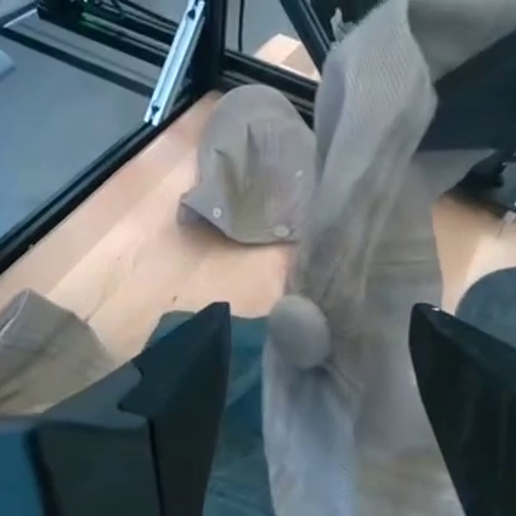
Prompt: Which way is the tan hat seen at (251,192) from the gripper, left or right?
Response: left

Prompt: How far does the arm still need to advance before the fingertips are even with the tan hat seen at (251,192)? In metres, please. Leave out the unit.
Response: 0.374

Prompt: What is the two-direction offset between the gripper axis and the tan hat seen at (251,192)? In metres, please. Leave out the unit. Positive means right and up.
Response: [-0.031, -0.051]

